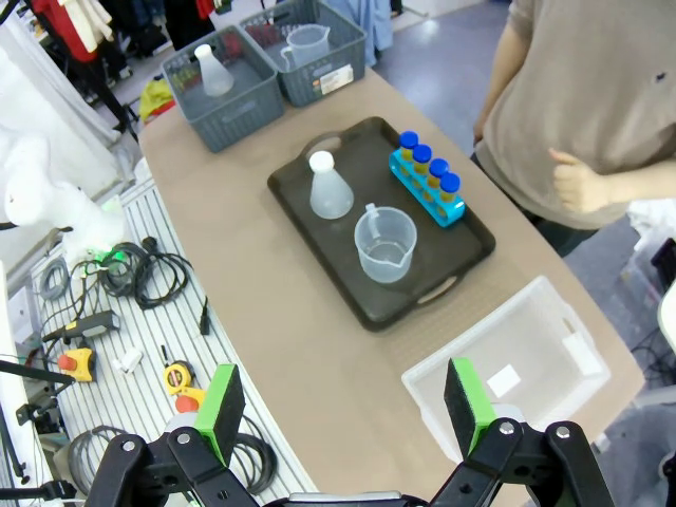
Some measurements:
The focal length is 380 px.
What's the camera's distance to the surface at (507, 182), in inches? around 31.2 inches
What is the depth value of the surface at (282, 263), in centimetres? around 71.8 centimetres
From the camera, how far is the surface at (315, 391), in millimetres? around 621 millimetres
